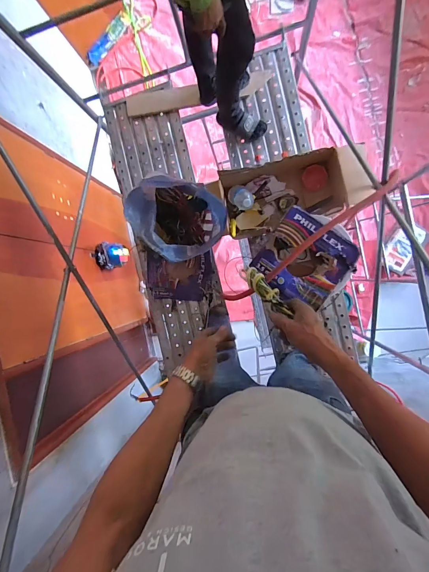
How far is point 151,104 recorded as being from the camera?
151.1 cm

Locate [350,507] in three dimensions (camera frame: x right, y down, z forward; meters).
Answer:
(0.113, 0.184, 0.242)

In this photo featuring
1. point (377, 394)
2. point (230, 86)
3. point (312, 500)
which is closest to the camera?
point (312, 500)

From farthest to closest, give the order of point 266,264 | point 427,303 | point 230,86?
point 427,303 → point 230,86 → point 266,264

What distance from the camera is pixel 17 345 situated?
5.681ft

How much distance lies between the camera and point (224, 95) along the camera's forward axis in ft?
3.968

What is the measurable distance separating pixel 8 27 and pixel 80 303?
5.831ft

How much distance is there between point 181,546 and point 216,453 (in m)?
0.097

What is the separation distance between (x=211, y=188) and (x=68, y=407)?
1.988m

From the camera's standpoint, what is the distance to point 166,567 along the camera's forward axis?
21.7cm

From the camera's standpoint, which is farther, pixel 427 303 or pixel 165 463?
pixel 427 303

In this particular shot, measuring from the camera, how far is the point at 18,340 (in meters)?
1.739

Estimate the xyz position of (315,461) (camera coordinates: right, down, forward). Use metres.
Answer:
(0.102, 0.178, 0.294)

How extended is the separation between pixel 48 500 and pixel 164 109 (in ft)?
7.912

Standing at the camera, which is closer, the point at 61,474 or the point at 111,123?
the point at 111,123

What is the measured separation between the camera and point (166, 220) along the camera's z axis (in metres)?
1.278

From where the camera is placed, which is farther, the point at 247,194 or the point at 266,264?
the point at 247,194

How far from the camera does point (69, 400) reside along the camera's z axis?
2.259 m

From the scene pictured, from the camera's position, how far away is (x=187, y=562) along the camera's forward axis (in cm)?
21.7

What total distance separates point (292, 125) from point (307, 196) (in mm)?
361

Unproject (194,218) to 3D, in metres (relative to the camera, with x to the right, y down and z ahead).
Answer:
(-0.084, -0.277, 1.199)

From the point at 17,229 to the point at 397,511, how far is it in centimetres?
233.6

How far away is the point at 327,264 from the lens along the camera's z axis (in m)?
0.956
